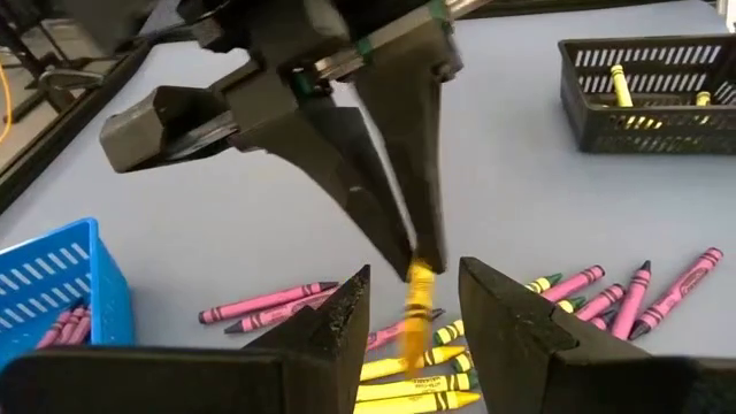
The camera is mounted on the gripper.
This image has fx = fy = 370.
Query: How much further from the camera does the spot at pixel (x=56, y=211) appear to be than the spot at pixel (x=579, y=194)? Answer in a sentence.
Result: I'd say 5.0 cm.
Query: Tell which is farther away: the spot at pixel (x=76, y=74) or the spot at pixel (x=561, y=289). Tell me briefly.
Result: Farther: the spot at pixel (x=76, y=74)
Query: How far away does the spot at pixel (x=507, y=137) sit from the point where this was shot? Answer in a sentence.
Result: That's 33.4 cm.
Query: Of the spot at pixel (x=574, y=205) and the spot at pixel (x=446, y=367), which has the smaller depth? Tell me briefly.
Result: Closer: the spot at pixel (x=446, y=367)
